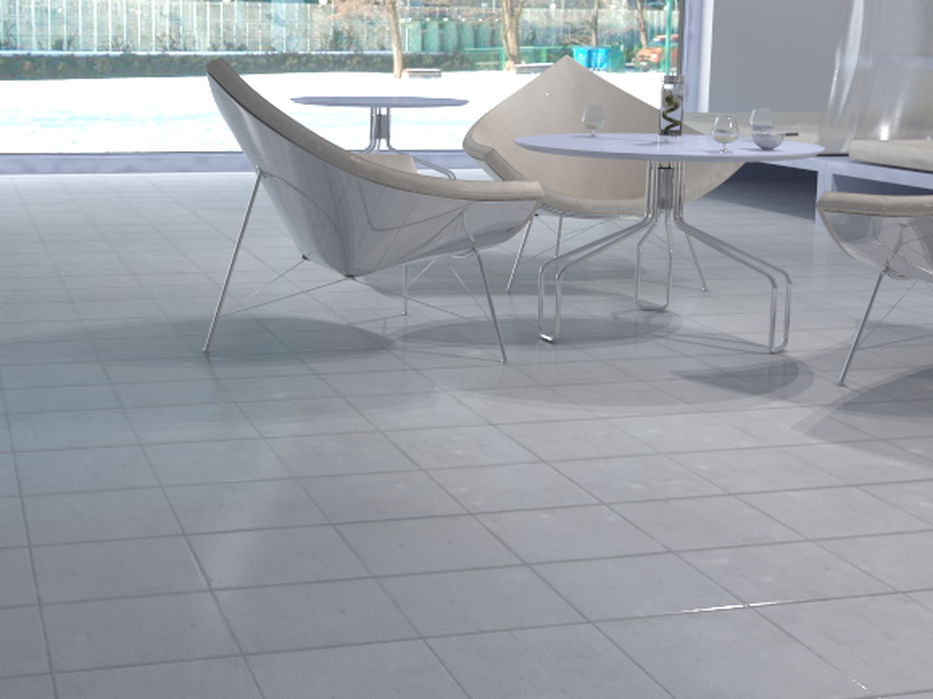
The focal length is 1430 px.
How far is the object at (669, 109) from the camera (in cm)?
394.6
